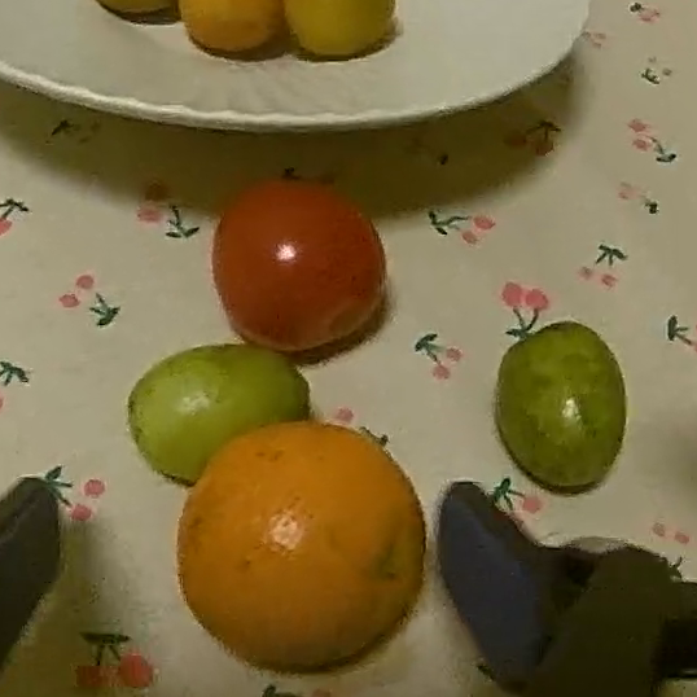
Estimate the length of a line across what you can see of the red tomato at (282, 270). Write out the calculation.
Real size ≈ 3.7 cm
Edges: (213, 270), (386, 270)
Size in the image = 386 - 213 = 173 px
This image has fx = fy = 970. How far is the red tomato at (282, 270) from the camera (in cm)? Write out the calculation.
Distance from the camera = focal length · real size / size in the image = 970 · 3.7 / 173 = 20.7 cm
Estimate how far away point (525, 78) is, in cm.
22.2
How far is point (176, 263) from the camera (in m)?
0.224
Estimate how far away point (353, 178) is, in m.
0.251
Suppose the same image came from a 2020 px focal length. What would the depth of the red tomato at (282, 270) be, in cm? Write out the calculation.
Distance from the camera = focal length · real size / size in the image = 2020 · 3.7 / 173 = 43.2 cm
